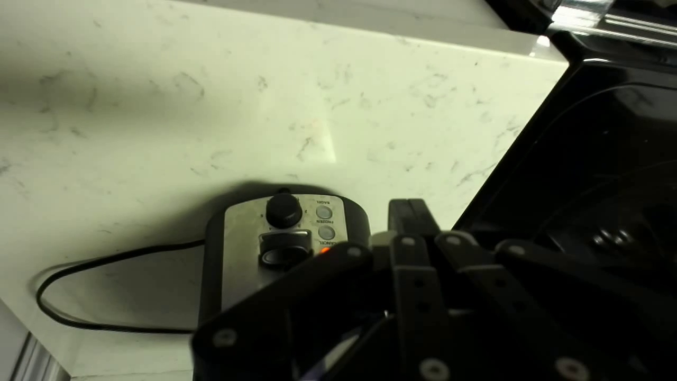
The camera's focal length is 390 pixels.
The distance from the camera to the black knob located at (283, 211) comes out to twelve inches.
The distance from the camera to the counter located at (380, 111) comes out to twelve inches.
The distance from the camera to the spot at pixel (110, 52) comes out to nine inches.
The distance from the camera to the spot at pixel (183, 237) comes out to fifteen inches.
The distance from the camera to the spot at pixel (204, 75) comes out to ten inches.
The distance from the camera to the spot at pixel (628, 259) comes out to forty inches.
